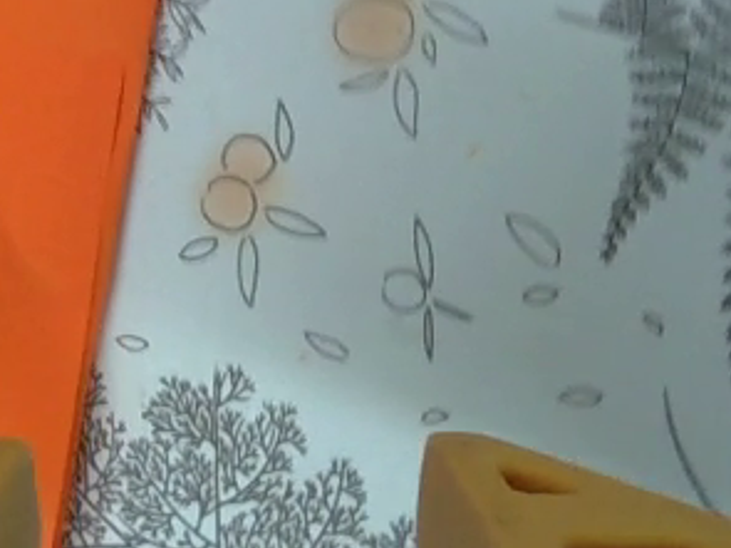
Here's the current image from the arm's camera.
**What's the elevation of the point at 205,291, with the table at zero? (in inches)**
0.0

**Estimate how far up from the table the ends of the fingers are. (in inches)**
2.5

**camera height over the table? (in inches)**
6.1

